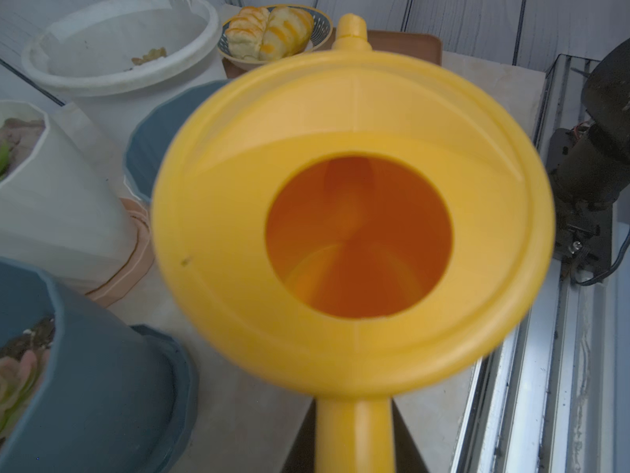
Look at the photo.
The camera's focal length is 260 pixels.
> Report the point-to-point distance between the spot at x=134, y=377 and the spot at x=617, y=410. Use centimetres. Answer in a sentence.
Measured in 3D, the distance from the spot at x=134, y=377 to the spot at x=617, y=410 is 35.9 cm.
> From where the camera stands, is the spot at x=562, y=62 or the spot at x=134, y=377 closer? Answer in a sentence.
Checking the spot at x=562, y=62 against the spot at x=134, y=377, the one with less depth is the spot at x=134, y=377.
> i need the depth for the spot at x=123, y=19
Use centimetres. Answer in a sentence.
In this image, the depth of the spot at x=123, y=19 is roughly 32.5 cm.
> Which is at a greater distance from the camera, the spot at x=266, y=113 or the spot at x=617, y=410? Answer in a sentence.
Ranking the spot at x=266, y=113 and the spot at x=617, y=410 by depth, the farther comes out as the spot at x=617, y=410.
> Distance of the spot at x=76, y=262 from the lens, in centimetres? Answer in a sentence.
From where the picture was taken, the spot at x=76, y=262 is about 24.8 cm away.
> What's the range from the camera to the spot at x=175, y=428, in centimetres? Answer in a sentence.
The z-distance from the camera to the spot at x=175, y=428 is 20.5 cm.
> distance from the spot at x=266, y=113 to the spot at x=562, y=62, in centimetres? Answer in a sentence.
The distance separating the spot at x=266, y=113 and the spot at x=562, y=62 is roughly 60.6 cm.
